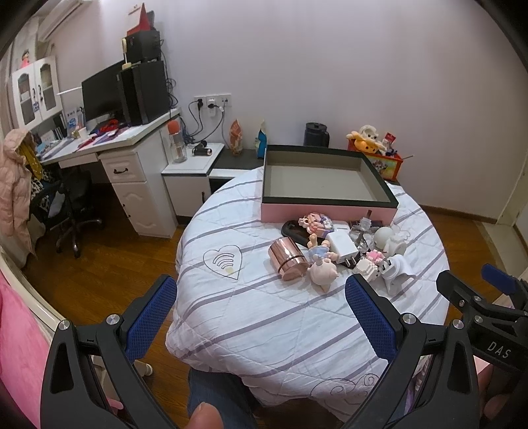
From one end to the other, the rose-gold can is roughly 6.7 centimetres.
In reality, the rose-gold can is 4.6 centimetres wide.
